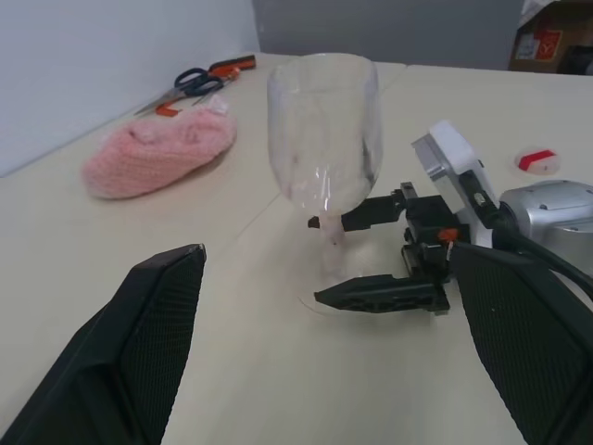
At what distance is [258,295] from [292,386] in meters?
0.083

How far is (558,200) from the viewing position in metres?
0.222

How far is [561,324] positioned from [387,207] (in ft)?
0.745

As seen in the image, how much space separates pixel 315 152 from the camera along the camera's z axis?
0.195 metres

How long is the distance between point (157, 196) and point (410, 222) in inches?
11.91

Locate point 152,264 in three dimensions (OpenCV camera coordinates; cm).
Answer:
(-3.2, 0.9, 7.9)

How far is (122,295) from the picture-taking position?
6.8cm

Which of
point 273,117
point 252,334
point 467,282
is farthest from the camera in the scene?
point 252,334

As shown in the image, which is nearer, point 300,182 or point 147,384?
point 147,384

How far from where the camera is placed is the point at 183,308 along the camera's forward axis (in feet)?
0.276

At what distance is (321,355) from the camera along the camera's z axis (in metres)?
0.253

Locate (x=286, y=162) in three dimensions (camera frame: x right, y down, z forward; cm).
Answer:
(-0.6, -3.2, 19.9)

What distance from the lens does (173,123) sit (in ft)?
1.605

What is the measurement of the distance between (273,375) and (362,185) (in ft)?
0.464

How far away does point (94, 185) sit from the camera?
42.6 cm

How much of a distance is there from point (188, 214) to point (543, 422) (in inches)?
14.65

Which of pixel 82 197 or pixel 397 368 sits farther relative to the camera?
pixel 82 197

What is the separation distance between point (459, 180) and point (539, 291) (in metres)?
0.136

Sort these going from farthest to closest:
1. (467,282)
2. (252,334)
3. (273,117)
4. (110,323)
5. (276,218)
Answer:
(276,218), (252,334), (273,117), (467,282), (110,323)

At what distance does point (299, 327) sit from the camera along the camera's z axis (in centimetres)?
27.2

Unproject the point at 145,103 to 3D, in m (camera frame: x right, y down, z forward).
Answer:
(-0.289, -0.223, 0.678)

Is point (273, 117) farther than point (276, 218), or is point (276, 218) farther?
point (276, 218)

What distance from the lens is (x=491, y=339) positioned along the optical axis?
83 millimetres
